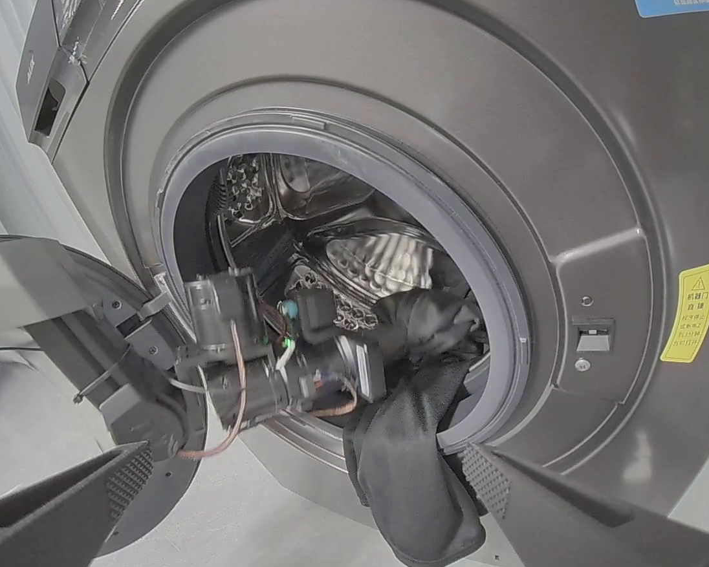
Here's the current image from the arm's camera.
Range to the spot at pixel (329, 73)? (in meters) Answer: around 0.139 m
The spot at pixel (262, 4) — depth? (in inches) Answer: around 4.8 in
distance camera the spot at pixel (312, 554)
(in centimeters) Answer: around 49.3 cm
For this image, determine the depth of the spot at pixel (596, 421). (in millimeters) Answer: around 182 mm
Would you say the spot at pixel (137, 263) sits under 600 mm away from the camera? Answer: yes
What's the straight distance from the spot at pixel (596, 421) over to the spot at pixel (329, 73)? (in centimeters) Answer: around 24.8 cm
